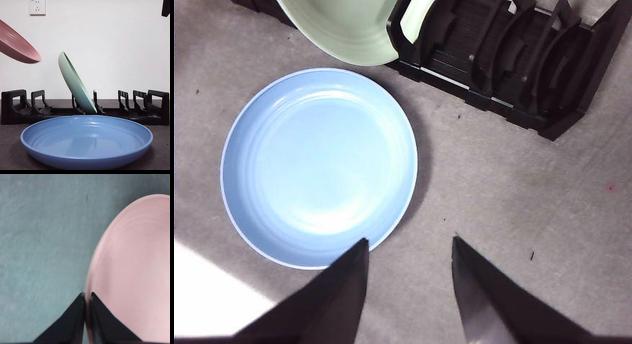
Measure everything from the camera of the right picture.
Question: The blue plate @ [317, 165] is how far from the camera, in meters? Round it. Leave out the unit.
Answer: 0.34

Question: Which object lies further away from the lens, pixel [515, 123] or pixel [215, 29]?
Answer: pixel [215, 29]

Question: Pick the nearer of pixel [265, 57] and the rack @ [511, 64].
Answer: rack @ [511, 64]

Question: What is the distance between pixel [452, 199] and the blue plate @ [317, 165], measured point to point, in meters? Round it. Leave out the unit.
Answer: 0.15

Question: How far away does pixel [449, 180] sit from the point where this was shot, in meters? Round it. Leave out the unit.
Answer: 0.33

